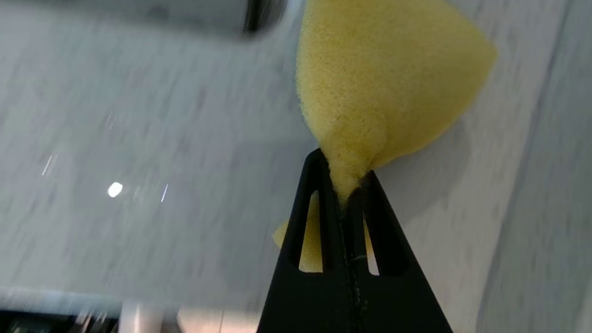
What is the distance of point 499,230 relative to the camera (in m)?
0.156

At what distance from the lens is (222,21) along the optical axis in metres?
0.136

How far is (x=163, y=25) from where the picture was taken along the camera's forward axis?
0.133 m

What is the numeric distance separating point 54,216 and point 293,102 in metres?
0.096

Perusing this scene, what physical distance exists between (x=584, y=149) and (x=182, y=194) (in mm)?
142

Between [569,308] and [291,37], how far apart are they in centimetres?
13.4

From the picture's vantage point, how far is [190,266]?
145 mm

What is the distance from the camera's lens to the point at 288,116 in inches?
5.58

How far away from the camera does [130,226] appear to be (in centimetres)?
13.9

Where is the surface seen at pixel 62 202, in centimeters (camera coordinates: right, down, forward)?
(-8.5, 1.3, 13.5)

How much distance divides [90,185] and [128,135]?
2.3cm

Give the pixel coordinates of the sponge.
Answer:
(387, 76)

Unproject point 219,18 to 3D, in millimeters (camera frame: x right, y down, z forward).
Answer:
(-27, -53, 136)

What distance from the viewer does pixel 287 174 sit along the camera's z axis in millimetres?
145

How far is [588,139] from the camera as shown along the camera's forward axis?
12.3 cm
